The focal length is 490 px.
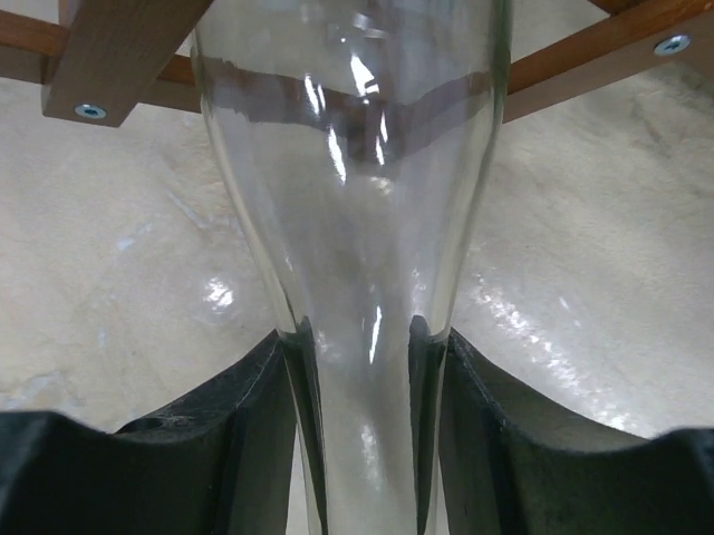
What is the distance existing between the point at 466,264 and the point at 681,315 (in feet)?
0.286

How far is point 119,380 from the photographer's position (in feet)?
0.720

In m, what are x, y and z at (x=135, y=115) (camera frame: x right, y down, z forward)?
(-0.103, -0.071, 0.227)

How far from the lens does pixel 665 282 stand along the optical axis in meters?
0.190

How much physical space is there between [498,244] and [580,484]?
6.29 inches

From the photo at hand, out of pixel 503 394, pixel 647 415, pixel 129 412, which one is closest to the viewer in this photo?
pixel 503 394

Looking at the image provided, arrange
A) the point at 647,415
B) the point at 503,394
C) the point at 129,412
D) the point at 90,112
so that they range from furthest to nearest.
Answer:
the point at 129,412
the point at 647,415
the point at 90,112
the point at 503,394

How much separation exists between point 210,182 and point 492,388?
0.554 feet

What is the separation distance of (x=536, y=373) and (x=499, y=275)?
43mm

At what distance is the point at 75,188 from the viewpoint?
229 millimetres

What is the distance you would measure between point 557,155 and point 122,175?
0.194 metres

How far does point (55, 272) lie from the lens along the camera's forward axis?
228 millimetres

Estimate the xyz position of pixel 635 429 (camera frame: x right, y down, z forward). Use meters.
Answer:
(0.111, 0.065, 0.188)

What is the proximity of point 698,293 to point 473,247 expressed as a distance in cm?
9.1

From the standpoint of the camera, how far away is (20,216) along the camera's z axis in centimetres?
23.2

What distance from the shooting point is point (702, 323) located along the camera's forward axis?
7.36 inches

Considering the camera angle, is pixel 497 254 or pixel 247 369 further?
pixel 497 254

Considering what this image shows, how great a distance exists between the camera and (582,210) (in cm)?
19.6

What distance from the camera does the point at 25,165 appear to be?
233 mm

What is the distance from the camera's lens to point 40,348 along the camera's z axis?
22.6cm

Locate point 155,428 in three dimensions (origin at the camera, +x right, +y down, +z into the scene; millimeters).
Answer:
(-31, 25, 74)

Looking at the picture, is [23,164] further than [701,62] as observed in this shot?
Yes

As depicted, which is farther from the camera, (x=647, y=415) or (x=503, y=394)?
(x=647, y=415)
